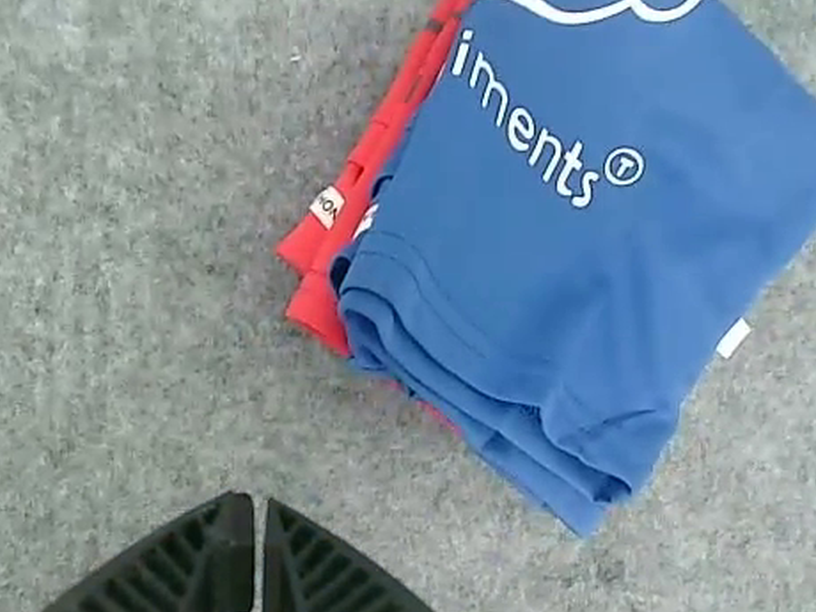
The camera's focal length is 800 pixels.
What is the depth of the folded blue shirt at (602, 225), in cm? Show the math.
Physical size ≈ 14.4 cm
Endpoints: (394, 80), (740, 322)
Size in pixels = √((740 − 394)² + (322 − 80)²) = 422 px
Depth = focal length × physical size ÷ size in pixels = 800 × 14.4 ÷ 422 = 27.3 cm
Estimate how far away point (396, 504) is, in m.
0.293
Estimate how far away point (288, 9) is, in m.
0.263
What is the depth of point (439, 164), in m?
0.241
